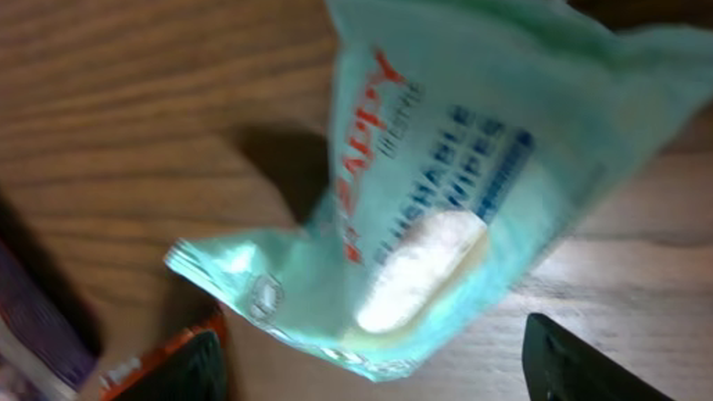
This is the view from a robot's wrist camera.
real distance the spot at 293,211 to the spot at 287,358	72 mm.
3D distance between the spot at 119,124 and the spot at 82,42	28 mm.
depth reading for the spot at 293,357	183 mm.
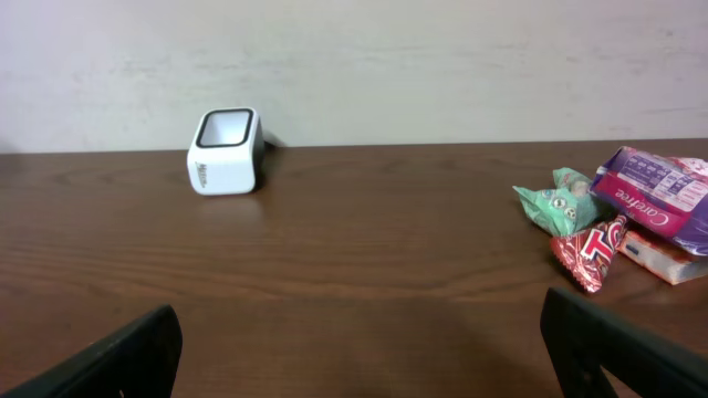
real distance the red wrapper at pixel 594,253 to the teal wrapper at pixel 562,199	81 mm.
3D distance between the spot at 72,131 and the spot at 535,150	810 mm.
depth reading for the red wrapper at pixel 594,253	307 mm.
